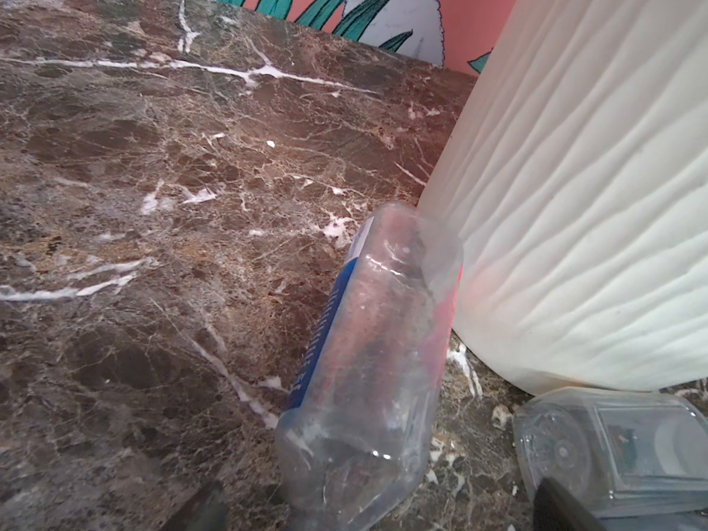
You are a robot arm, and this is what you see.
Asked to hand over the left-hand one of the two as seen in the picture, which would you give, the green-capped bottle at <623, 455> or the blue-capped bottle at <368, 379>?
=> the blue-capped bottle
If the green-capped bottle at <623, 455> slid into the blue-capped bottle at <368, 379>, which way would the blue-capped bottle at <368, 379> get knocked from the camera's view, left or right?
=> left
